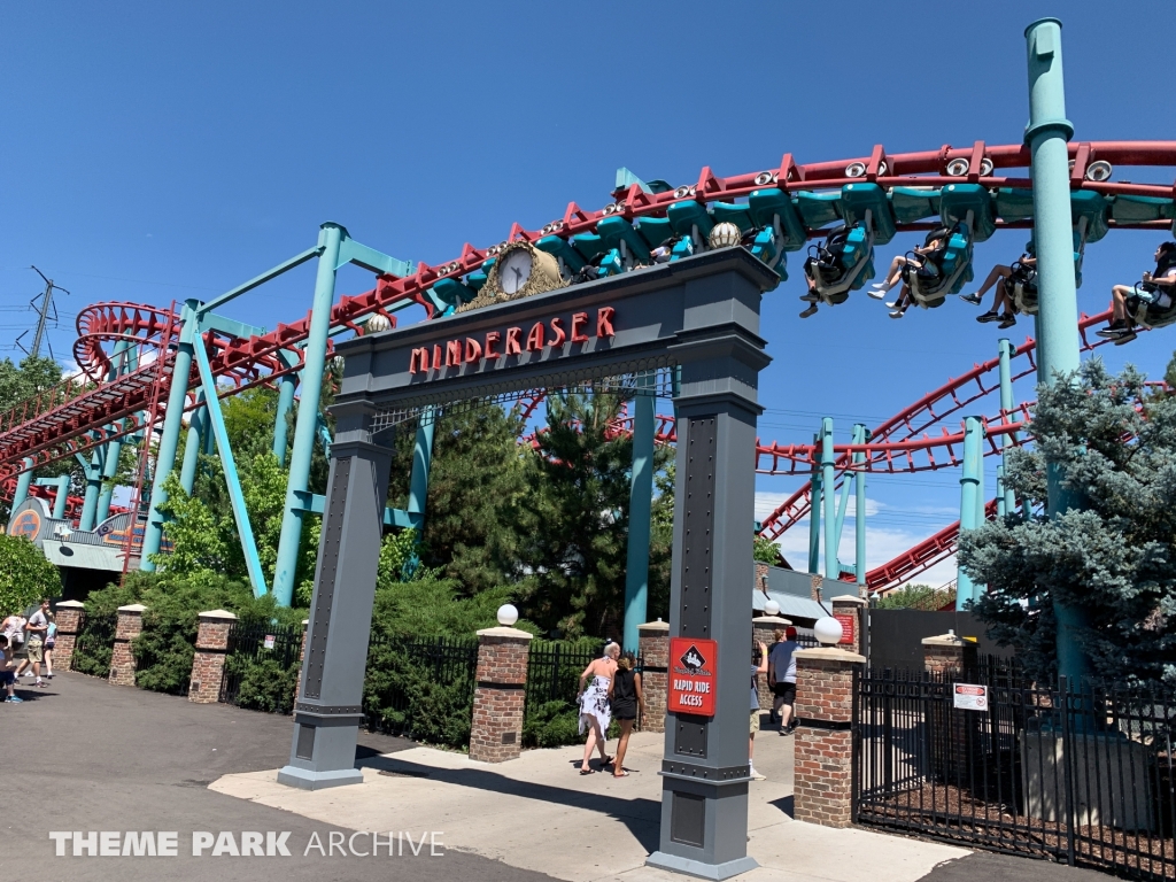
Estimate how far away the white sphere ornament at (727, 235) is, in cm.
741.0
